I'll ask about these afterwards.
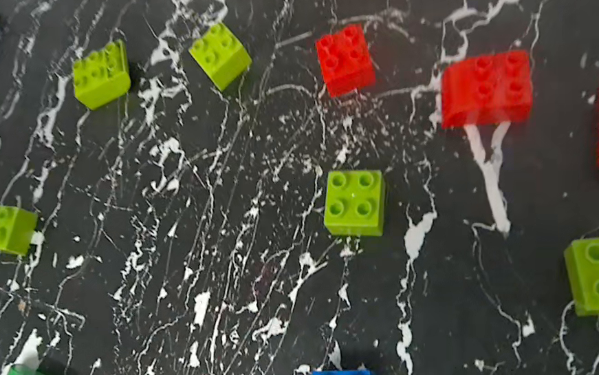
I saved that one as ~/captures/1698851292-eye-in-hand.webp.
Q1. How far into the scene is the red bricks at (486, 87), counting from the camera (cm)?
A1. Around 26.3 cm

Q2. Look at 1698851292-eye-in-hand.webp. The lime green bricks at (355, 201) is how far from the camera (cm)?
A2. Around 26.6 cm

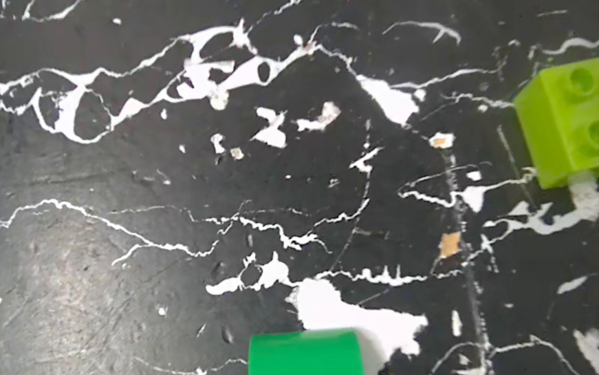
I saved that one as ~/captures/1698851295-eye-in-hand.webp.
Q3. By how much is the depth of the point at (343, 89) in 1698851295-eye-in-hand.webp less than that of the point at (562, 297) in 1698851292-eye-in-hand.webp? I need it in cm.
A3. 7.6 cm

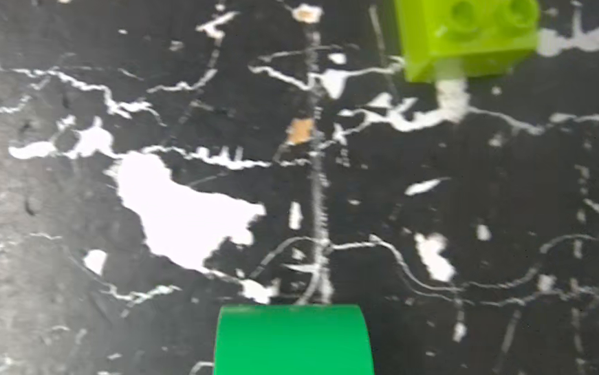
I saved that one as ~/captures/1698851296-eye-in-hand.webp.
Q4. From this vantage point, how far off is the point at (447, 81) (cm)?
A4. Around 14.2 cm

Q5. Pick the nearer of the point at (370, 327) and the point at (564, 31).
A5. The point at (370, 327)

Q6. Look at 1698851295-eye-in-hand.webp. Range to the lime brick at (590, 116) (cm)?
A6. Around 13.8 cm

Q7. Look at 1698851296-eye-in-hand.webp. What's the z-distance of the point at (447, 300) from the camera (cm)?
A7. Around 13.3 cm

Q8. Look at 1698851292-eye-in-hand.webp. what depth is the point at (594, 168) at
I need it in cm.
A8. Around 25.1 cm

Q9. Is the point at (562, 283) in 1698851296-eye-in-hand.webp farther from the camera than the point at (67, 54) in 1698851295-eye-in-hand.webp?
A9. No

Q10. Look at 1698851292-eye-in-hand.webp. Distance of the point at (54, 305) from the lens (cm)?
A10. Around 33.2 cm

